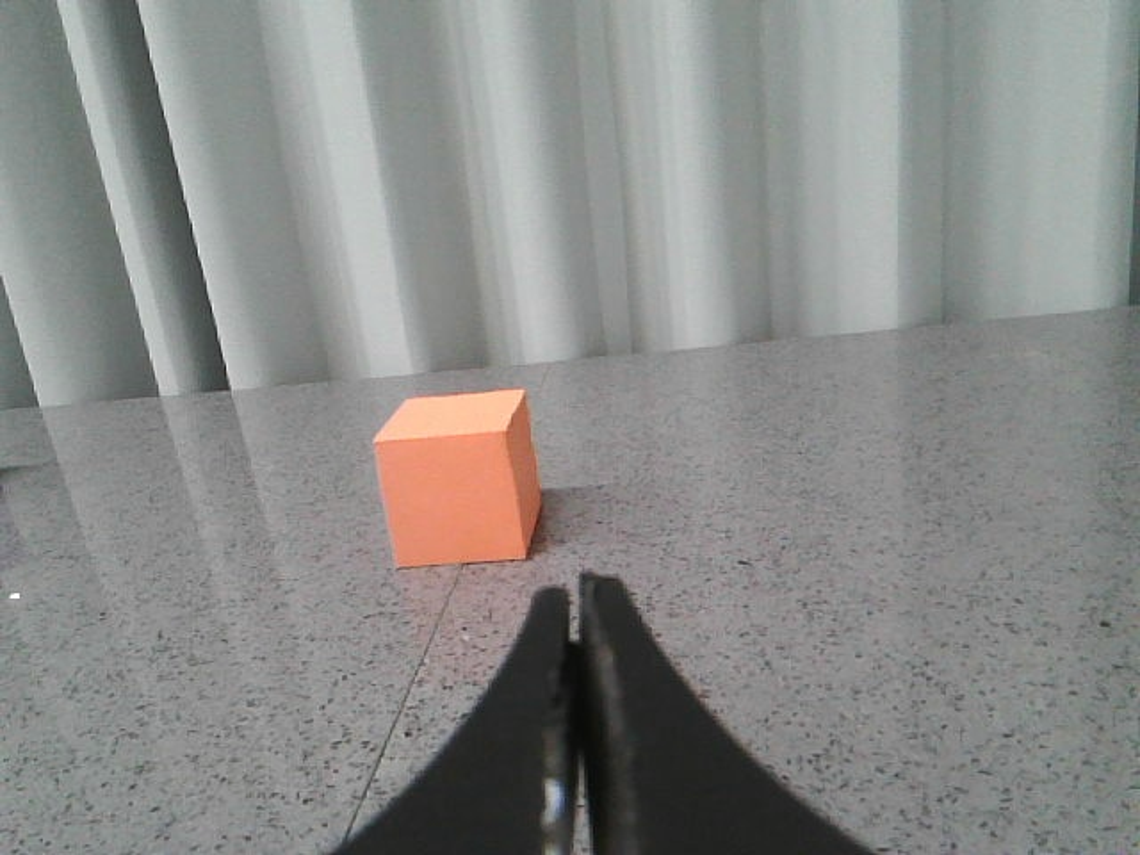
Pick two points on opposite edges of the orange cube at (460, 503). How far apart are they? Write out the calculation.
True size ≈ 8.4 cm
Edge pixels: (450, 394), (466, 564)
Apparent size = √((466 - 450)² + (564 - 394)²) = 171 px
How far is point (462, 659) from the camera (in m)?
0.323
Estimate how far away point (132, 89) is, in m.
0.703
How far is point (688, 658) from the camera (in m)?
0.307
